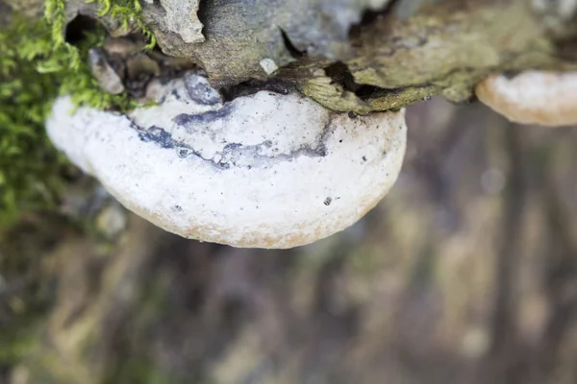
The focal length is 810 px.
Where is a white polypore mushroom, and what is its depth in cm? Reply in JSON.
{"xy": [235, 163], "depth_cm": 21.8}
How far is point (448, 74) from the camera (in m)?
0.189
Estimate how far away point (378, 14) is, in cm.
18.1
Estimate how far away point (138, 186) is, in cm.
22.7
